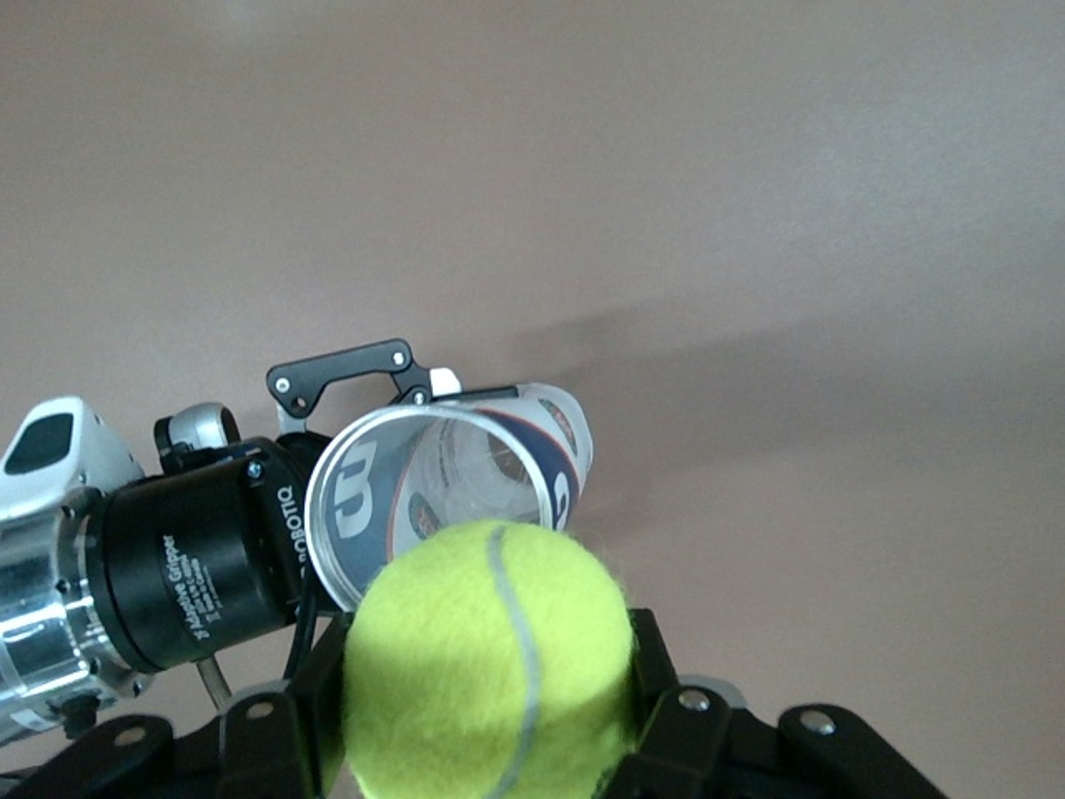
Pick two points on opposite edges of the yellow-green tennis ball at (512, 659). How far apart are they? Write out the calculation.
Real size ≈ 5.9 cm
Opposite edges: (345, 659), (631, 659)
Size in the image = 631 - 345 = 286 px
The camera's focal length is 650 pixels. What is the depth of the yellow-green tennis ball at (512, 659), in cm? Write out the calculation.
Depth = focal length * real size / size in the image = 650 * 5.9 / 286 = 13.4 cm
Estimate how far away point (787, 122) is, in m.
0.381
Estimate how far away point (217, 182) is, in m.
0.437
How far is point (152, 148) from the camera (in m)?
0.439
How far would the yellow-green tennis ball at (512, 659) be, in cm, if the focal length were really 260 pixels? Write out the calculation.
Depth = focal length * real size / size in the image = 260 * 5.9 / 286 = 5.4 cm
